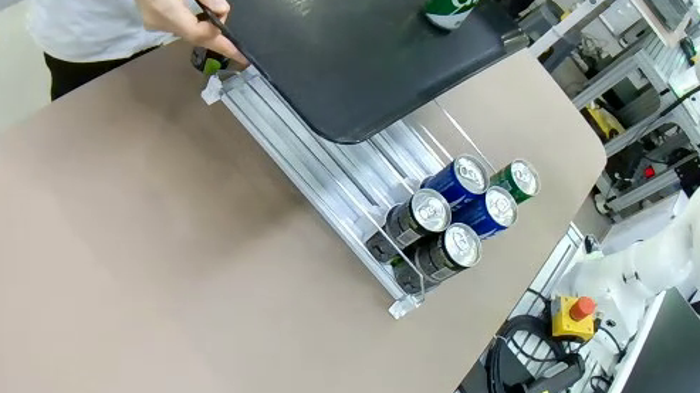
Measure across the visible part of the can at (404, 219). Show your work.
True span ≈ 4.7 cm
Opposite edges: (396, 206), (417, 242)
Span in pixels = √((417 - 396)² + (242 - 206)²) = 42 px
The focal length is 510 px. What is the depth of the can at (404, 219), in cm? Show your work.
Distance = focal length × true span / span in pixels = 510 × 4.7 / 42 = 57.1 cm
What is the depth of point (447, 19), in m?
0.570
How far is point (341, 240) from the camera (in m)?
0.639
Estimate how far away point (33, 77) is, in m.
1.339
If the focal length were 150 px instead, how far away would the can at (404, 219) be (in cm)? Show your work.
Distance = focal length × true span / span in pixels = 150 × 4.7 / 42 = 16.8 cm
